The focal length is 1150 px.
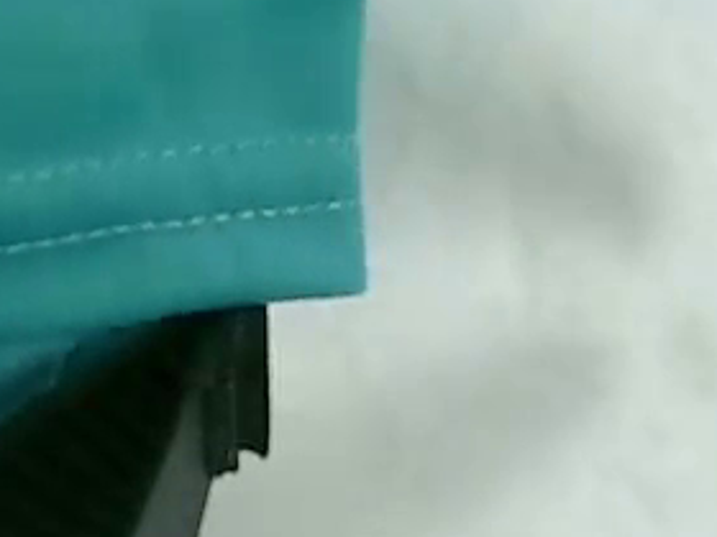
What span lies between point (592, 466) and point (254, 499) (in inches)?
1.78

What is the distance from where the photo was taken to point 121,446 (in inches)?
4.17

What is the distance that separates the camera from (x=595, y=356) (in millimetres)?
152

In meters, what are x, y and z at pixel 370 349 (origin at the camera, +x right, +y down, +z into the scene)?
(0.001, 0.011, 0.153)

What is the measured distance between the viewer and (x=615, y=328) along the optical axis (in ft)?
0.494

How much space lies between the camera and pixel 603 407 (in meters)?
0.153

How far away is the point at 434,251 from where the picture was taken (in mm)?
149

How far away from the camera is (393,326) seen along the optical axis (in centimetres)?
15.2

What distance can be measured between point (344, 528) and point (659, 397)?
1.79 inches

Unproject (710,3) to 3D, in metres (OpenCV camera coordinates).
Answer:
(0.042, -0.032, 0.137)

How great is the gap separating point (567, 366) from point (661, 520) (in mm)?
25

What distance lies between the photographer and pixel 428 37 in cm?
14.0

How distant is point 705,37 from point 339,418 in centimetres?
6.7

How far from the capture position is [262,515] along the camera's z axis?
15.9 cm

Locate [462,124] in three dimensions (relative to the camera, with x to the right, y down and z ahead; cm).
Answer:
(1.3, -1.8, 14.4)

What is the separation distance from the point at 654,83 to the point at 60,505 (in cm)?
8.6

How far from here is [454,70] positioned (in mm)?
142
